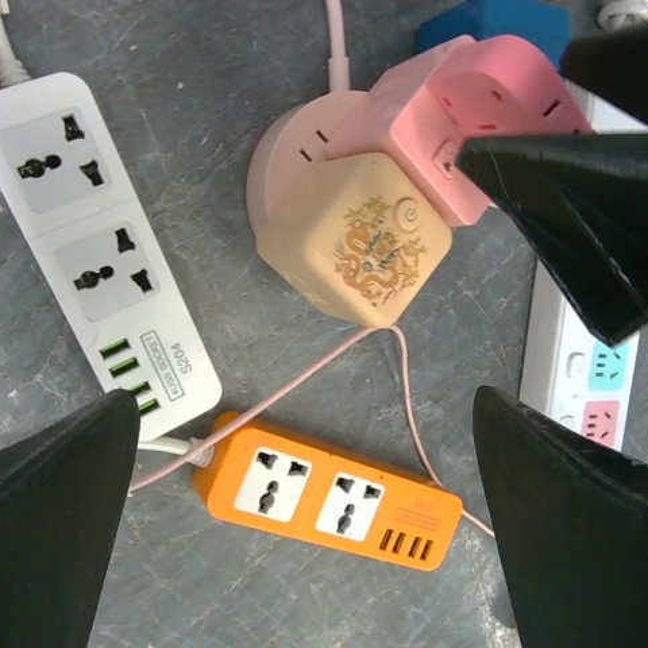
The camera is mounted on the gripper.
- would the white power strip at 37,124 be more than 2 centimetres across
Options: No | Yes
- Yes
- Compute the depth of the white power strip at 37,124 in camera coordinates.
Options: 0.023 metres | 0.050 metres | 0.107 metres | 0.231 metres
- 0.231 metres
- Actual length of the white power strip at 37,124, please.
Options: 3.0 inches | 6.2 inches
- 6.2 inches
